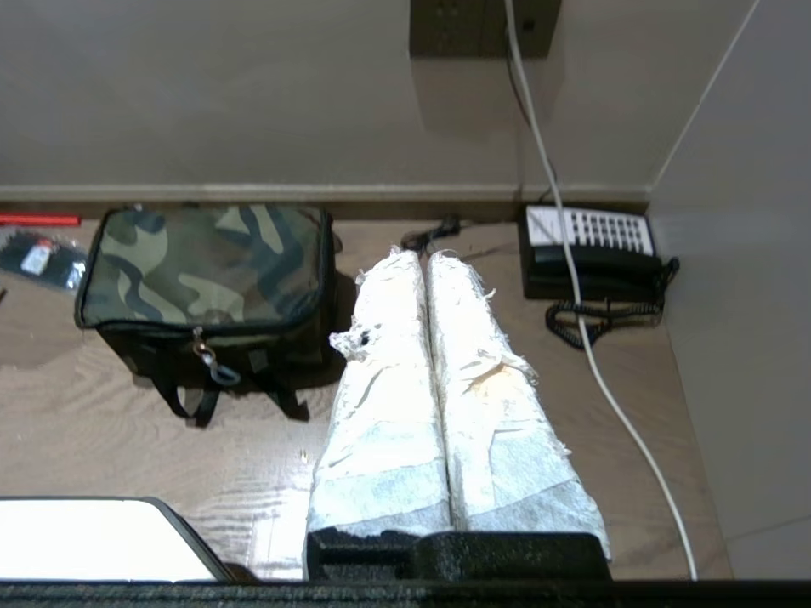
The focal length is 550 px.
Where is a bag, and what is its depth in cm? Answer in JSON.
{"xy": [207, 268], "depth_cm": 72.2}
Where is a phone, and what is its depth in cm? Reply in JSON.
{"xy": [590, 252], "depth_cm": 84.6}
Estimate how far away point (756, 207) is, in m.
0.63
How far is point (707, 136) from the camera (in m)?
0.74
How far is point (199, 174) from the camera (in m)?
0.91
